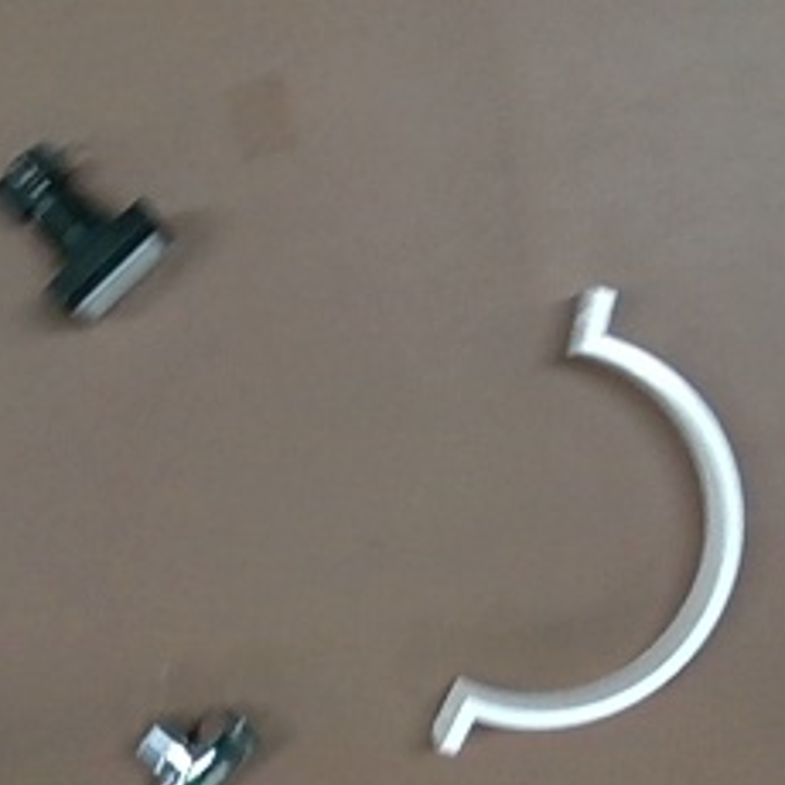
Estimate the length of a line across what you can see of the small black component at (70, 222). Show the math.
Physical size ~ 6.6 cm
Edges: (11, 162), (134, 286)
Size in pixels = sqrt((134 - 11)**2 + (286 - 162)**2) = 175 px
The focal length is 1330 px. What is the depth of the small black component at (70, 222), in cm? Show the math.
Distance from the camera = focal length * physical size / size in pixels = 1330 * 6.6 / 175 = 50.2 cm
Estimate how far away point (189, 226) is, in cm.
52.5
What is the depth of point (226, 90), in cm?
52.0
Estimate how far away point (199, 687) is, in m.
0.547
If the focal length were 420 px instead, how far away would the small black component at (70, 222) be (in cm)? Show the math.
Distance from the camera = focal length * physical size / size in pixels = 420 * 6.6 / 175 = 15.8 cm
